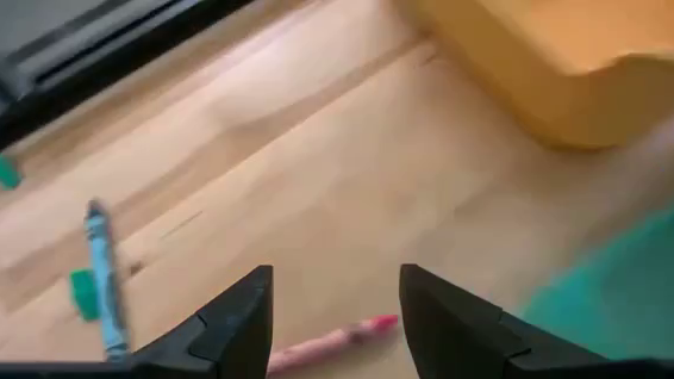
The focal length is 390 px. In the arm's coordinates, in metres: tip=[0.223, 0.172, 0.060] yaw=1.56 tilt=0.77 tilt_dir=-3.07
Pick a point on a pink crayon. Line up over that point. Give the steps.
Pink crayon: at (332, 340)
Where the gripper would land: (340, 324)
Offset right in the image ≈ -0.004 m
Offset up in the image ≈ -0.007 m
Image right, in the arm's axes = (cos(yaw), sin(yaw)) = (cos(1.56), sin(1.56)) = (0.011, 1.000)
Image up, in the arm's axes = (-sin(yaw), cos(yaw)) = (-1.000, 0.011)
Move = offset right * image right + offset up * image up = -0.004 * (0.011, 1.000) + (-0.007) * (-1.000, 0.011) = (0.007, -0.004) m
Target = tip + move = (0.223, 0.172) + (0.007, -0.004) = (0.230, 0.168) m
Length of the move = sqrt(0.007^2 + (-0.004)^2) = 0.008 m
Lined up already (within 0.02 m)? 0.008 < 0.02, so yes
